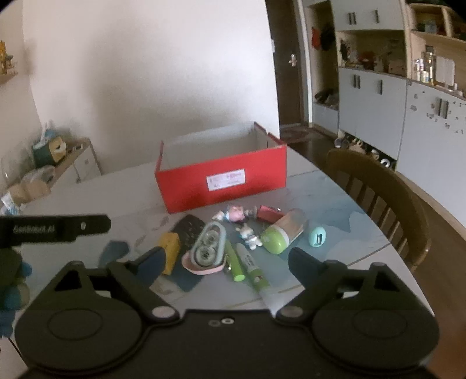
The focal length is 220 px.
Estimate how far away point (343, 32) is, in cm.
168.7
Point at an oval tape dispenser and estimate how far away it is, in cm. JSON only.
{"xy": [208, 245], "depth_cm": 33.7}
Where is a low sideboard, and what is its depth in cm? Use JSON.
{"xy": [73, 163], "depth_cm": 96.1}
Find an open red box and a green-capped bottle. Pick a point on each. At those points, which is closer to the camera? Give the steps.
Open red box: at (221, 181), depth ≈ 45.8 cm
Green-capped bottle: at (280, 233), depth ≈ 32.9 cm
Comparison: 32.9 < 45.8
Closer to the camera: green-capped bottle
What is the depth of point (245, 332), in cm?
4.9
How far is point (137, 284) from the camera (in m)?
0.071
